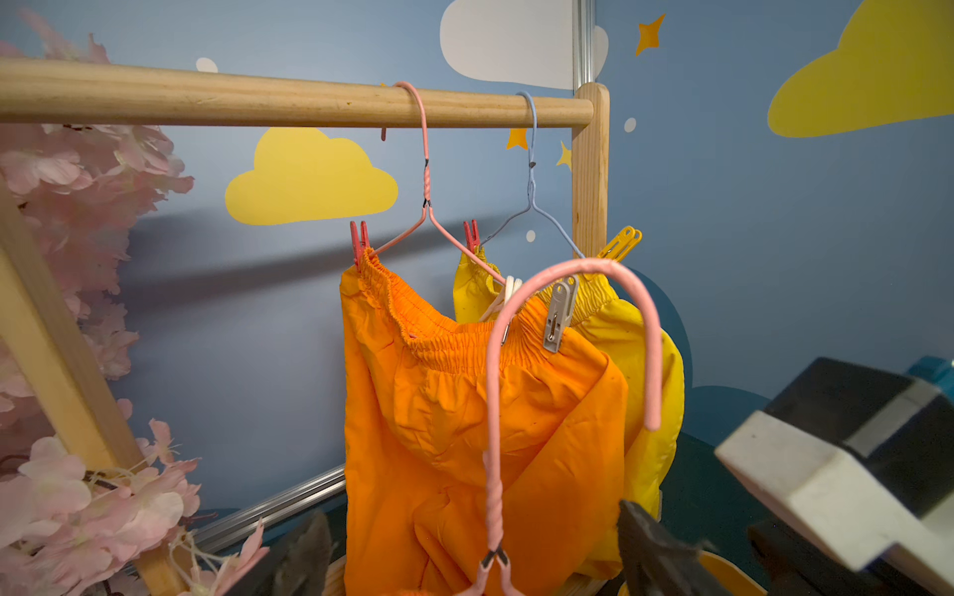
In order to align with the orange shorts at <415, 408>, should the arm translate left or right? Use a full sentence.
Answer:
The orange shorts at <415, 408> lies to the gripper's left.
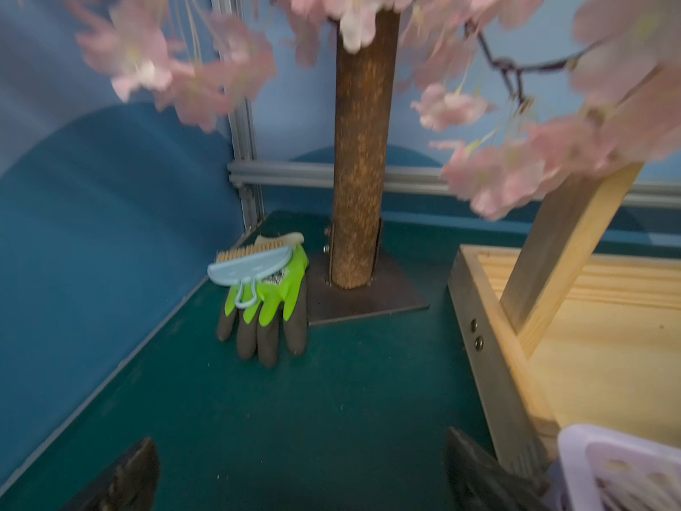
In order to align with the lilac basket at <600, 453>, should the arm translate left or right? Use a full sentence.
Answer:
The lilac basket at <600, 453> lies to the gripper's right.
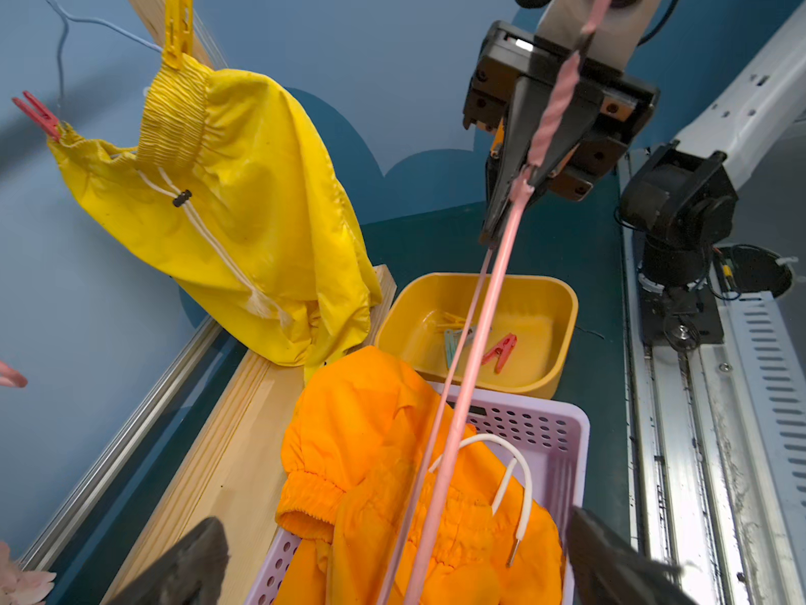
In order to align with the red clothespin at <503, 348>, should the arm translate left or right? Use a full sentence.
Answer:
The red clothespin at <503, 348> lies to the gripper's right.
